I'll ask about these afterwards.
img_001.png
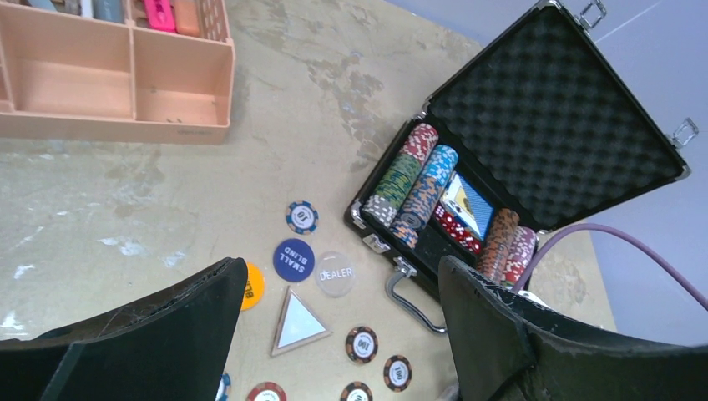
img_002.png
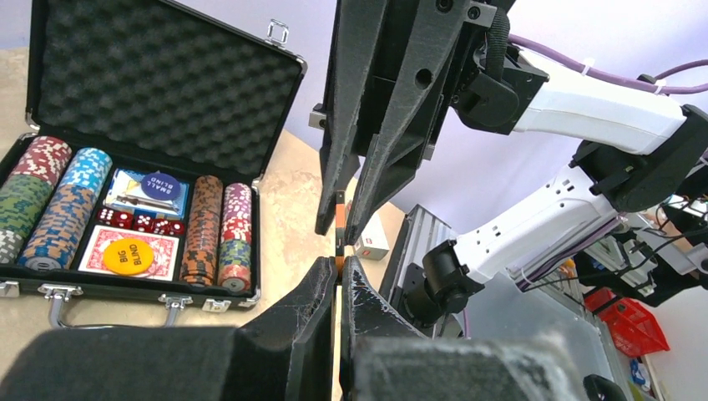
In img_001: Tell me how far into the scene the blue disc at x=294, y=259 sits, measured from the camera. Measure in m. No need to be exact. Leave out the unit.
0.39
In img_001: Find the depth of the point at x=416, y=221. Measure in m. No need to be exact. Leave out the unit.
0.46
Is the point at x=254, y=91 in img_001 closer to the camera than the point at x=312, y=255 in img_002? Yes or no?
Yes
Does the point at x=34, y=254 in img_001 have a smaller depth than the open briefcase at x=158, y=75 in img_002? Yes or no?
Yes
